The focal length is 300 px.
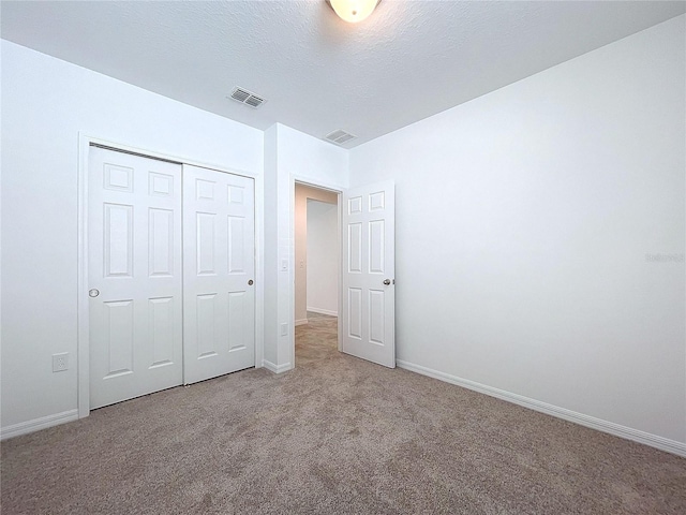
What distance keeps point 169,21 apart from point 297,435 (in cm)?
272

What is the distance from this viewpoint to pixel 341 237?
385 centimetres

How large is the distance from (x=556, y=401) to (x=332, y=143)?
3.33m

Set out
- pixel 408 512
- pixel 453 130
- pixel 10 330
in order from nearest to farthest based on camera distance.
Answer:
pixel 408 512, pixel 10 330, pixel 453 130

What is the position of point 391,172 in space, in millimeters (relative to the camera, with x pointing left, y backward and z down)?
(-554, -3406, -968)

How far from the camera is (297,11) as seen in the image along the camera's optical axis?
1.77m

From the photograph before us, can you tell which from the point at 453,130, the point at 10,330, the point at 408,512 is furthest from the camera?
the point at 453,130

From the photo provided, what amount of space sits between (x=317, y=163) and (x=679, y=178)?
2962 mm

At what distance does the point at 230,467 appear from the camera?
1678 millimetres

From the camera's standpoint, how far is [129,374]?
8.12ft

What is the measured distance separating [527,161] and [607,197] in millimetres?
600

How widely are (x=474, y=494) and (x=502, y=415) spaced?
0.92 metres

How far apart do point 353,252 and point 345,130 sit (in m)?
1.40

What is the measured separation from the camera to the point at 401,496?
4.84 feet

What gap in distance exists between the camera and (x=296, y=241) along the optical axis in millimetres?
5297

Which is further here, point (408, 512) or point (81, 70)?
point (81, 70)

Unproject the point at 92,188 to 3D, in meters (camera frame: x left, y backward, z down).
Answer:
(1.95, -2.33, -0.54)

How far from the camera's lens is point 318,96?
2.64 meters

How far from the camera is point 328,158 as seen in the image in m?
3.66

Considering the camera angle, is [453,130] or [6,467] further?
[453,130]

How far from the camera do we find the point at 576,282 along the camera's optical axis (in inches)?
85.6

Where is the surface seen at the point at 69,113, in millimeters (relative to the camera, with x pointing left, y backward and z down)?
(2011, -2203, -1059)

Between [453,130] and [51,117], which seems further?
[453,130]
